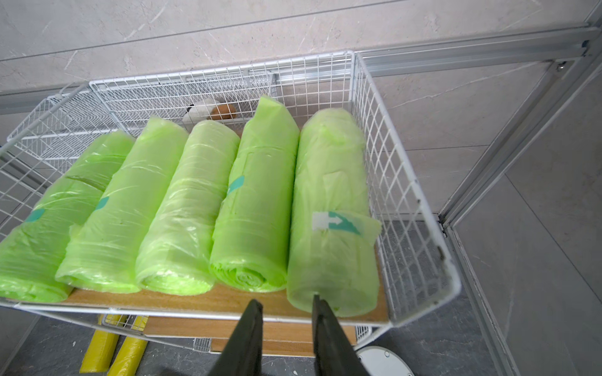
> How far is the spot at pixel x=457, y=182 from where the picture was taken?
52.5 cm, roughly.
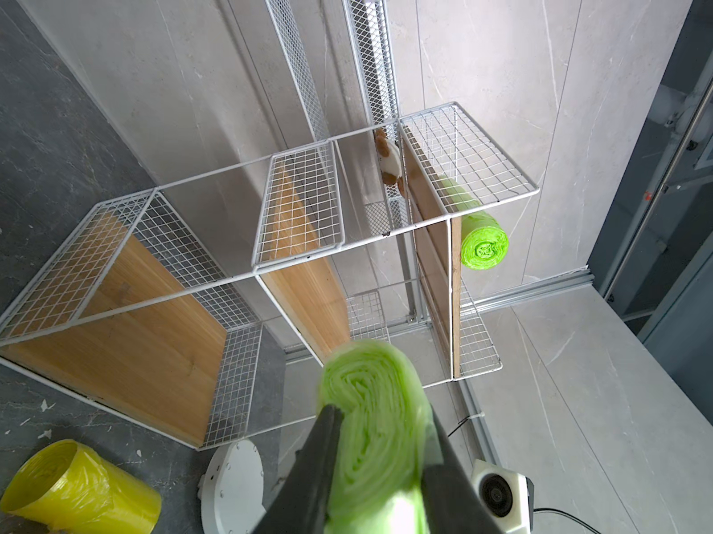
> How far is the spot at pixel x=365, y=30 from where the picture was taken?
41.0 cm, roughly.
